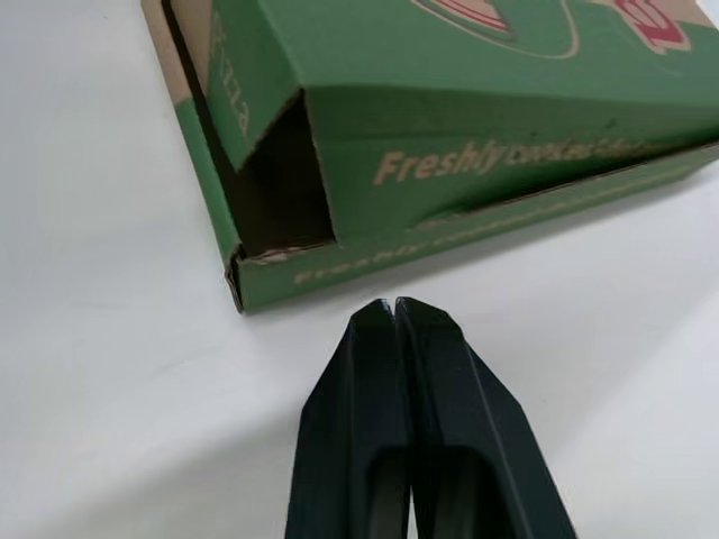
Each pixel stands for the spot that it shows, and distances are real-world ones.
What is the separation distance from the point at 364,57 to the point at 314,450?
65mm

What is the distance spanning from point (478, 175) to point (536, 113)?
21mm

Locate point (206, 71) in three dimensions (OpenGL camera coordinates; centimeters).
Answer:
(-3.9, 5.1, -11.2)

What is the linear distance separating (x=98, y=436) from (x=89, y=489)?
0.040 ft

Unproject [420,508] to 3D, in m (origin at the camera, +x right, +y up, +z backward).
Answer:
(0.009, -0.035, -0.065)

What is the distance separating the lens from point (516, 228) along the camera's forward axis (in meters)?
0.174

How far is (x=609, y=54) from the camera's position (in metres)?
0.134

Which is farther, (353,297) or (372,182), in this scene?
(353,297)

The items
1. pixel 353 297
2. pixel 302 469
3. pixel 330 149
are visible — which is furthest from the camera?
pixel 353 297

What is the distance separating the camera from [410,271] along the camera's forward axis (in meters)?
0.158

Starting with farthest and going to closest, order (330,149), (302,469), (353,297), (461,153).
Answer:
1. (353,297)
2. (461,153)
3. (330,149)
4. (302,469)

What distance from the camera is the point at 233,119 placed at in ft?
0.325

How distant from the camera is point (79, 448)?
110 millimetres

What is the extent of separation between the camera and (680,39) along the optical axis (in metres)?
0.166

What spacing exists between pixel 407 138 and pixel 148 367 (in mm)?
92

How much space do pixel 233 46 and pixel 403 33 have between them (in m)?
0.035

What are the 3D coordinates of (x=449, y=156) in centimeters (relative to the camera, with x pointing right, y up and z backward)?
(2.1, 2.7, -10.4)

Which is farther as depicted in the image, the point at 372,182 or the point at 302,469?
the point at 372,182

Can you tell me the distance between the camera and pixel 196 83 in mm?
120

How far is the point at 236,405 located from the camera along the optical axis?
0.121 metres

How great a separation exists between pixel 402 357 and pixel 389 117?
0.144ft

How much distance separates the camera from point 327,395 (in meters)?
0.068

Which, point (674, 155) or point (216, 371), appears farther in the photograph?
point (674, 155)
